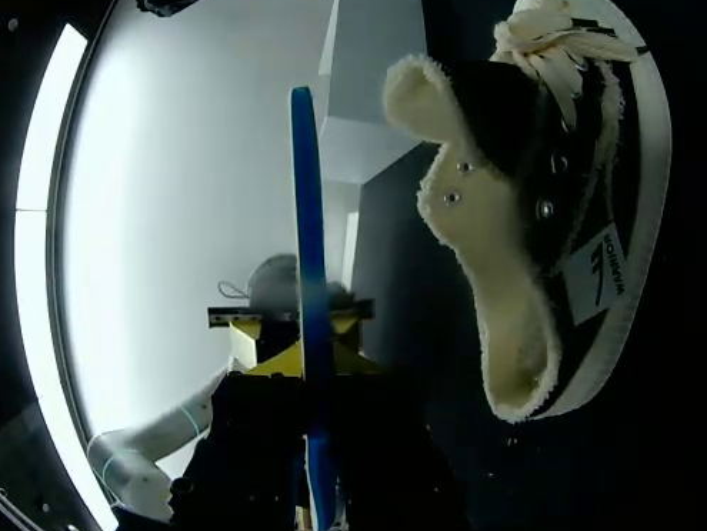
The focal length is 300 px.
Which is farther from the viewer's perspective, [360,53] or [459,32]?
[360,53]

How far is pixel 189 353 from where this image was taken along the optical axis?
1.578m

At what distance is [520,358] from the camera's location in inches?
5.71

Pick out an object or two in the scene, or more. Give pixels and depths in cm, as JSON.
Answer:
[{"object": "shoe", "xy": [547, 211], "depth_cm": 8.7}]

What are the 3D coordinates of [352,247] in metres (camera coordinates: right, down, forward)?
(-0.008, -0.092, 1.557)

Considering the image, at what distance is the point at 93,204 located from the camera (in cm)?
132.3

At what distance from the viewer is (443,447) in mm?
268

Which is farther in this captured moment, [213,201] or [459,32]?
[213,201]

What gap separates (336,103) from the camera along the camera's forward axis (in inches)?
13.14

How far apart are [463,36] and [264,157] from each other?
1.411m

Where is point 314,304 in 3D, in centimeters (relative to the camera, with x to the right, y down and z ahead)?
(-1.1, 1.1, 8.6)

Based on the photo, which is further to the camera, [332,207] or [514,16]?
[332,207]

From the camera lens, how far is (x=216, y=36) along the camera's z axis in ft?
4.226

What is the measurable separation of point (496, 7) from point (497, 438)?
1.269 ft

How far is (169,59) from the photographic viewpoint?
4.140ft

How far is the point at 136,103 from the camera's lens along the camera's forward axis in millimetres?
1276

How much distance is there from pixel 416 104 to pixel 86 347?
2.394m

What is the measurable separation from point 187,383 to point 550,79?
6.740ft
